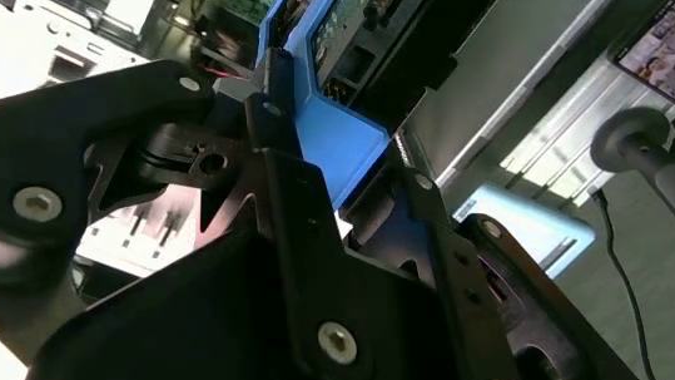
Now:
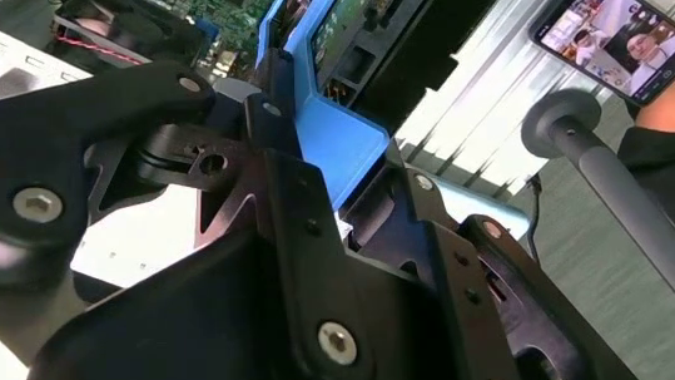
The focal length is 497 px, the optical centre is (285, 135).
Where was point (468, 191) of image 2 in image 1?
[535, 203]
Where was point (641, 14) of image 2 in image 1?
out of view
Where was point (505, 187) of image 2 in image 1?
[571, 199]
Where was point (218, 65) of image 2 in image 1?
hidden
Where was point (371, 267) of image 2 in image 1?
on the gripper
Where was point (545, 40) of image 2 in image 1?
[623, 62]
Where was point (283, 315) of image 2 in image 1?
on the gripper
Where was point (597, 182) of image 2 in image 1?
out of view
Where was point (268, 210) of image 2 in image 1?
on the gripper
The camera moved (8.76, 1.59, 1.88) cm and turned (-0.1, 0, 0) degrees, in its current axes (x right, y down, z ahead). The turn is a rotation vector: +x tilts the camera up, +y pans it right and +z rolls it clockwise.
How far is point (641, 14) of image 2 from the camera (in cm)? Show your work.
In image 1: out of view, so can't triangulate
Depth by eye ≈ 45.2 cm
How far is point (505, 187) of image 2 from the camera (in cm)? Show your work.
In image 1: (571, 199)
Lens distortion: small
Corrected for the turn = (571, 199) rotated by (0.1, 0, 0) degrees = (571, 198)
Shift in x = 571 − 505 = 66 px
Pixels from centre = 571 − 285 = 286 px
Depth = (focal length × move right − pixels from centre × move ahead) / shift = (497 × 8.76 − 286 × 1.88) / 66 = (4353.72 − 537.68) / 66 = 3816.04 / 66 = 57.8 cm
